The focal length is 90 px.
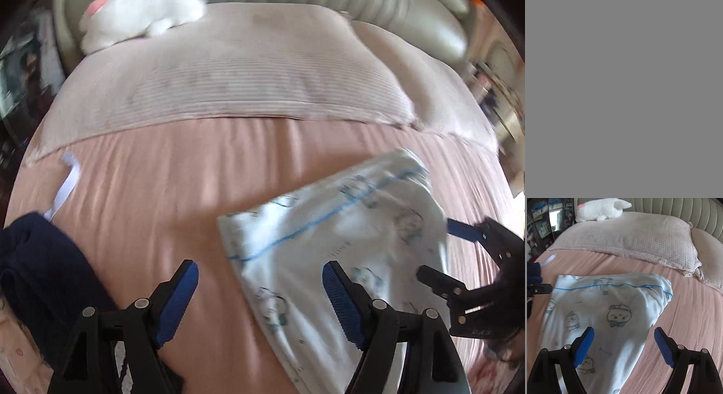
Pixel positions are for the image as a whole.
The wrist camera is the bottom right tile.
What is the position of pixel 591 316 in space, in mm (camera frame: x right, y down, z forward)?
(-53, 32, 139)

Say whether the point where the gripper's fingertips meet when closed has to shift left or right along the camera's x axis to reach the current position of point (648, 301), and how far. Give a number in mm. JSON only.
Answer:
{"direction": "right", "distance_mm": 33}

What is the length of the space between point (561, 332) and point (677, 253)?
286 millimetres

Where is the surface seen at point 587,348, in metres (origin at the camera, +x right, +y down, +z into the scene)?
(-0.040, 0.055, 0.082)

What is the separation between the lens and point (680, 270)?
0.619 ft

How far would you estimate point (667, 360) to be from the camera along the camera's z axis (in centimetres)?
6.4

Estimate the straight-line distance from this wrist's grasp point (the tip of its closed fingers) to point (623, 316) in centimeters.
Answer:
1.7

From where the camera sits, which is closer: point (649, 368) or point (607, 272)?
point (649, 368)

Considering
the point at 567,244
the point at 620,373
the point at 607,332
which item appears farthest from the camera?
the point at 567,244

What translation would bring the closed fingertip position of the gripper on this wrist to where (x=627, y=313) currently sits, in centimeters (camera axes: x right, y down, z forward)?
(0.4, -2.1, 0.5)

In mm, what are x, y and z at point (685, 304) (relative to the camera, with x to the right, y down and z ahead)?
(120, 14, 156)

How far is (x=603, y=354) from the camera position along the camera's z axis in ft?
0.35

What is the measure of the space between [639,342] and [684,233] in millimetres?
308

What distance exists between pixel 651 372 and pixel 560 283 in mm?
252

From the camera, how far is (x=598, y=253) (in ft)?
0.78

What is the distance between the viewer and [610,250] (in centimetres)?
22.6

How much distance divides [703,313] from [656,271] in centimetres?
13.7

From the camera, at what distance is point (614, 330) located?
122 mm

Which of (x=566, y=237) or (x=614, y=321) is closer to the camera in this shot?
(x=614, y=321)

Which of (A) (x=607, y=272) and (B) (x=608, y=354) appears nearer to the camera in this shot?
(B) (x=608, y=354)

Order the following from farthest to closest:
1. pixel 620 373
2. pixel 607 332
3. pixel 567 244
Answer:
pixel 567 244, pixel 607 332, pixel 620 373

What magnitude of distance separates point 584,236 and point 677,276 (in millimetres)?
318

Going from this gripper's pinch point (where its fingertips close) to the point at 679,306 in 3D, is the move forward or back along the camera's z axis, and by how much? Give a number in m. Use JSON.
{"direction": "forward", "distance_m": 0.029}

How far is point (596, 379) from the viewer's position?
0.09 m

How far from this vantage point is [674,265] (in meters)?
0.19

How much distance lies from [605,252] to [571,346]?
232mm

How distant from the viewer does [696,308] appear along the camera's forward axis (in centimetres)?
14.8
